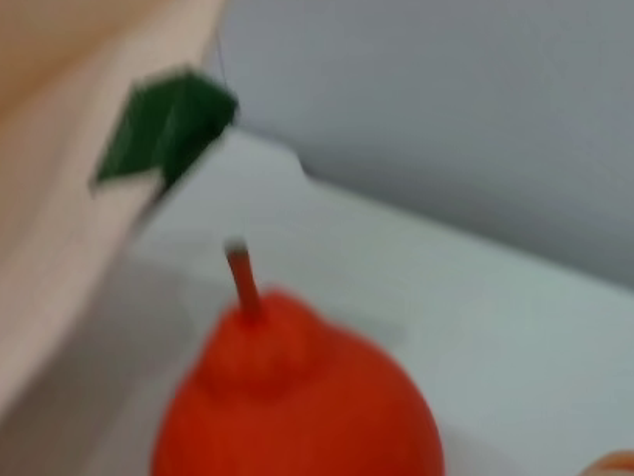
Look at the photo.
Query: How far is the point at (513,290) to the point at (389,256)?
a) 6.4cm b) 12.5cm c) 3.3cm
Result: a)
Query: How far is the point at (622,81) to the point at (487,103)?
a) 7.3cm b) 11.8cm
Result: a)
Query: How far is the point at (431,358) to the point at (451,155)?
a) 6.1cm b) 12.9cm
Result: b)
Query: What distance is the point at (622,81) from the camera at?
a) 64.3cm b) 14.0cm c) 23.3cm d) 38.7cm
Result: d)
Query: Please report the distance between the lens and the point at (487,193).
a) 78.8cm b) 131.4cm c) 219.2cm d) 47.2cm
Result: d)
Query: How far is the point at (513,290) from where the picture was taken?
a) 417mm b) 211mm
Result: a)
